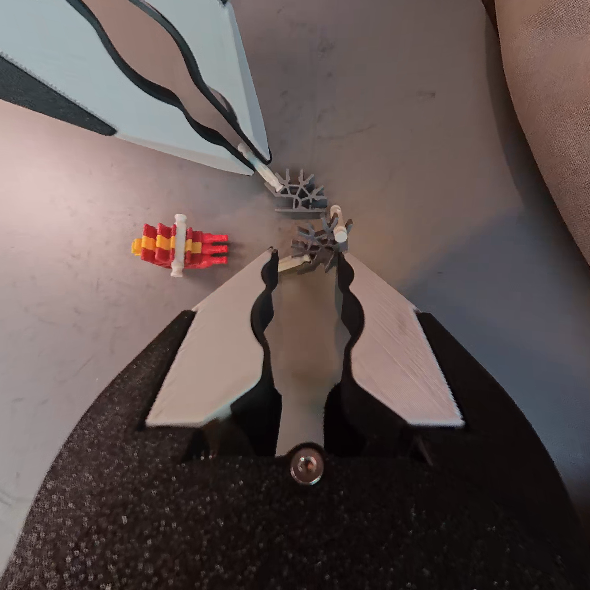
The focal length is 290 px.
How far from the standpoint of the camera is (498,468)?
5.4cm

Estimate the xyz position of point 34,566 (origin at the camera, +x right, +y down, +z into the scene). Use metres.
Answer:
(-0.039, 0.041, 0.048)

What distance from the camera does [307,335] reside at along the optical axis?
0.506 ft

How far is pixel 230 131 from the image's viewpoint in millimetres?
174

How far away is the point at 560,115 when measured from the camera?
0.123 metres

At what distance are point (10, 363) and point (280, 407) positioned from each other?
0.515ft

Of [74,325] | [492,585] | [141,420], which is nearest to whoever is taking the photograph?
[492,585]

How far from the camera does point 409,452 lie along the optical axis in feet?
0.214

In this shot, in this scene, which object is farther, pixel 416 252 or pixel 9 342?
pixel 9 342

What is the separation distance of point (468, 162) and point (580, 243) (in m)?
0.068

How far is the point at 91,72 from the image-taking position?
0.317ft

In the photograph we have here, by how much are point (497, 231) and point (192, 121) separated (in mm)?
160

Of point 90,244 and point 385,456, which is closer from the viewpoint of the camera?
point 385,456

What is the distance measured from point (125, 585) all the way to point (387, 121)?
0.201 meters

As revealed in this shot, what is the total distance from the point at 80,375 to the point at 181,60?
0.203 metres

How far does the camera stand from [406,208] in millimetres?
154

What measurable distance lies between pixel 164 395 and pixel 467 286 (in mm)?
145

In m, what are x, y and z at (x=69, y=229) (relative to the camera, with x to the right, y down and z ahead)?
(-0.135, -0.041, 0.182)

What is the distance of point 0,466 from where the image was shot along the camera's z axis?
16.9 cm

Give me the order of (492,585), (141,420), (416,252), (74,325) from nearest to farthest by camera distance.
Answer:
(492,585) < (141,420) < (416,252) < (74,325)

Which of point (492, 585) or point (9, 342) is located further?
point (9, 342)

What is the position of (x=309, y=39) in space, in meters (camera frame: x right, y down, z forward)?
(0.010, -0.162, 0.175)

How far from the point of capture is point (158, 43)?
0.190 m
